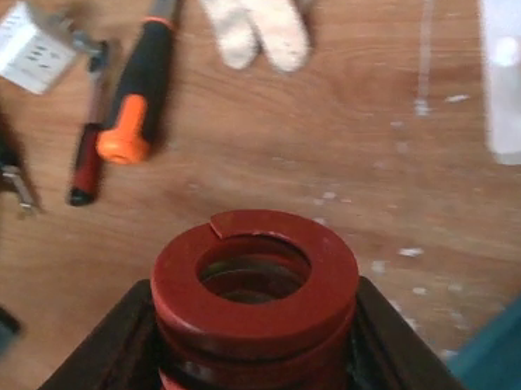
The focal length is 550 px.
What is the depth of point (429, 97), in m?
0.299
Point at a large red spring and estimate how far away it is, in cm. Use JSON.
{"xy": [253, 288], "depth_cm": 8.8}
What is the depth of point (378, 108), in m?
0.314
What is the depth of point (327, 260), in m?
0.080
